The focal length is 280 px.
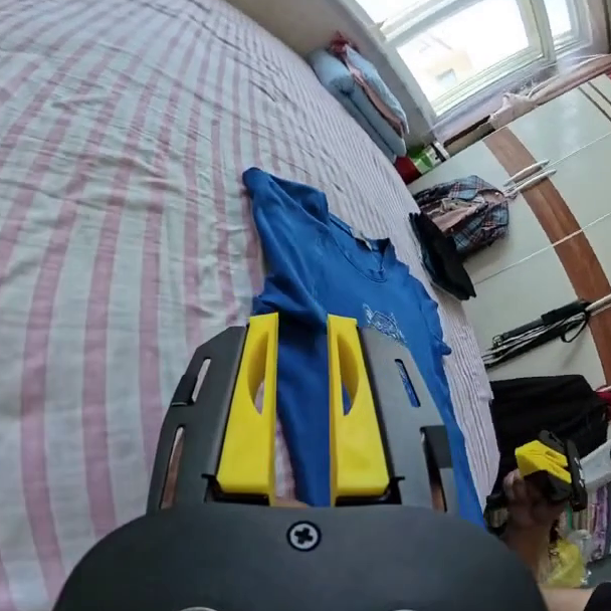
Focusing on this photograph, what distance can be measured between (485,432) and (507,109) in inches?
145.84

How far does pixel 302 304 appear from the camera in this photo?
0.460m

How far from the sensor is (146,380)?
0.262 m

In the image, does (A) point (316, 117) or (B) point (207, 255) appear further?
(A) point (316, 117)

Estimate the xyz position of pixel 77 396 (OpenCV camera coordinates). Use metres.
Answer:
(-0.210, 0.082, 0.201)

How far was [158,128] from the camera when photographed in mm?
416

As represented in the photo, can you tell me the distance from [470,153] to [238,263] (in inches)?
142.54

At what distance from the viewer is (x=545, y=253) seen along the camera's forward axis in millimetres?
2192

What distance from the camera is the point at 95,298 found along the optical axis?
0.828 ft

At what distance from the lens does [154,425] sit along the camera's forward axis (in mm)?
244

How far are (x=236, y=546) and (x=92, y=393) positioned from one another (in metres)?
0.256

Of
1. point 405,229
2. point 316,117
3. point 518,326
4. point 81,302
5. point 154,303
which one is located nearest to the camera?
point 81,302

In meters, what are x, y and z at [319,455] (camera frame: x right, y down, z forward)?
(0.021, 0.215, 0.373)

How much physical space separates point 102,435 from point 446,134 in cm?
436.0

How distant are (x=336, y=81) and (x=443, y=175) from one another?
194.9cm

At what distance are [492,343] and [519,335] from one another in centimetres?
28.0

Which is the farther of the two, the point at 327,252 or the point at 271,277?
the point at 327,252

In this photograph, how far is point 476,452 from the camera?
94.1 centimetres

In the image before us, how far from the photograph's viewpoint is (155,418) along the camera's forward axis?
0.817 feet

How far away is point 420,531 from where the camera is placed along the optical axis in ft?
0.148

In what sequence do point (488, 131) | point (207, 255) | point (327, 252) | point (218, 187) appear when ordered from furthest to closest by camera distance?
point (488, 131) → point (327, 252) → point (218, 187) → point (207, 255)

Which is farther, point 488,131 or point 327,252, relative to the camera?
point 488,131

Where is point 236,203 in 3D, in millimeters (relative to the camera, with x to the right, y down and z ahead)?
(-127, -192, 502)
